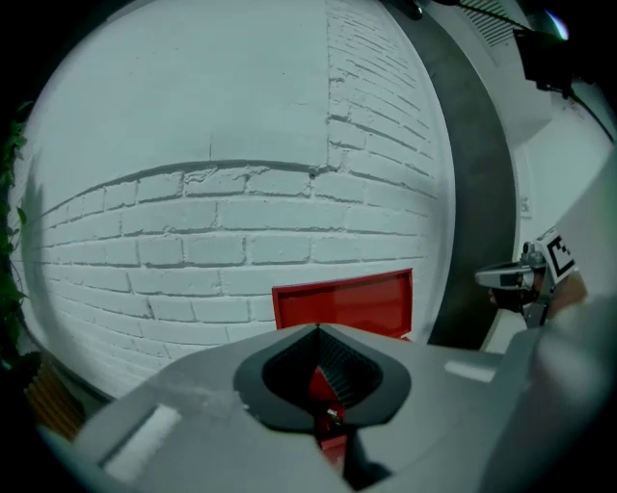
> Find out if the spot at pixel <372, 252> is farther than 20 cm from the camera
Yes
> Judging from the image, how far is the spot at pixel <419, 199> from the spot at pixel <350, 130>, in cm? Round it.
26 cm
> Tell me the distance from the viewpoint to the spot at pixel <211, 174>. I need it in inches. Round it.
8 in
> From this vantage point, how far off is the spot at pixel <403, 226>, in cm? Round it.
34 cm
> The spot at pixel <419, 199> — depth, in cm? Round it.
34 cm
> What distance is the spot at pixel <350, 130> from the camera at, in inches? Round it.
10 in
